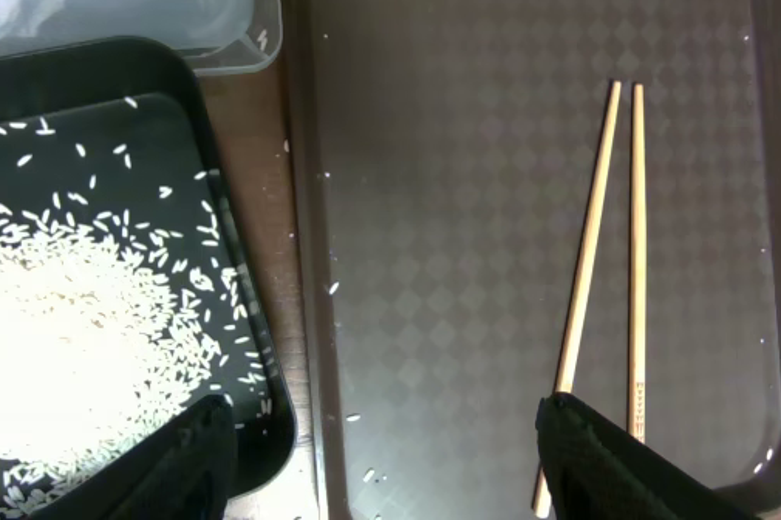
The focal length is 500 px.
Compared with the jaws, is the black tray seen at (457, 58) on the left or the right?

Looks like right.

What's the camera's distance to the black tray seen at (457, 58), in centimeters?

I'd estimate 26.4 centimetres.

The black tray seen at (457, 58): how far above or below the gripper axis, as the wrist camera sees it, in centimeters?

Around 4.3 centimetres up, I think.

